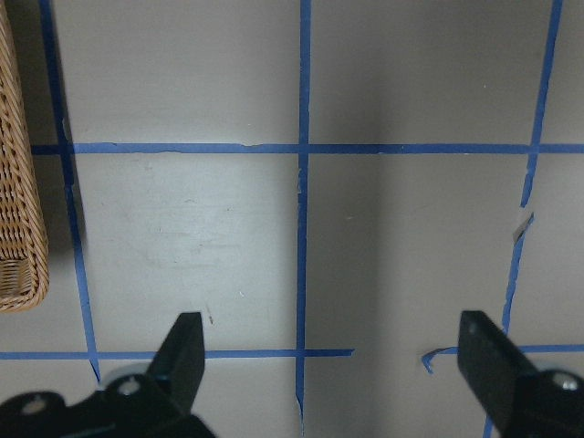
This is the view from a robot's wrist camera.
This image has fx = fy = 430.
**Question:** depth of the spot at 339,280
(A) 29.3 cm
(B) 123.4 cm
(C) 76.4 cm
(D) 47.3 cm
**Answer:** (D)

**Question:** Distance from the spot at 231,241 to the spot at 339,280?
(A) 58.7 cm
(B) 35.2 cm
(C) 12.7 cm
(D) 21.1 cm
**Answer:** (C)

**Question:** Distance of the spot at 369,205 from the lens?
(A) 14.9 cm
(B) 78.3 cm
(C) 45.1 cm
(D) 26.0 cm
**Answer:** (C)

**Question:** what's the real distance the spot at 491,99 to the spot at 0,231
(A) 49.9 cm
(B) 104.8 cm
**Answer:** (A)

**Question:** ok so the spot at 102,279 and the spot at 67,68, which one is further away from the camera in this shot
(A) the spot at 102,279
(B) the spot at 67,68
**Answer:** (A)

**Question:** Work out how far the spot at 0,231 is from the camera's viewpoint.
(A) 41.2 cm
(B) 83.7 cm
**Answer:** (A)

